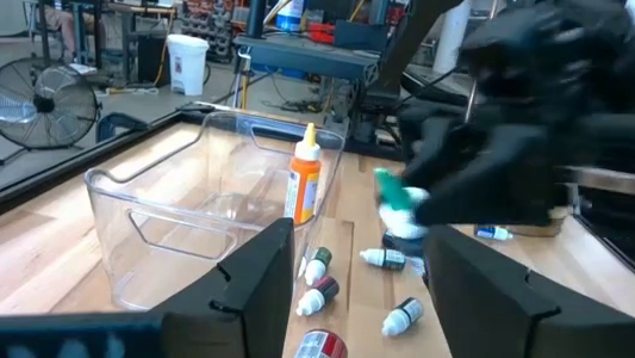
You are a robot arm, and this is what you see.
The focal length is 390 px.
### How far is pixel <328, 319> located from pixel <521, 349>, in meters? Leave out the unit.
0.226

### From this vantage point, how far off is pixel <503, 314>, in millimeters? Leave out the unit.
69

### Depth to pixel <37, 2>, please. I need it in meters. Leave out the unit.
2.152

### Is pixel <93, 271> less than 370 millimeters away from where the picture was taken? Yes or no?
yes

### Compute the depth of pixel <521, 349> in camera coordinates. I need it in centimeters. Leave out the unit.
6.4

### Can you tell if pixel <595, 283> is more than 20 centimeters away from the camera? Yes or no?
yes

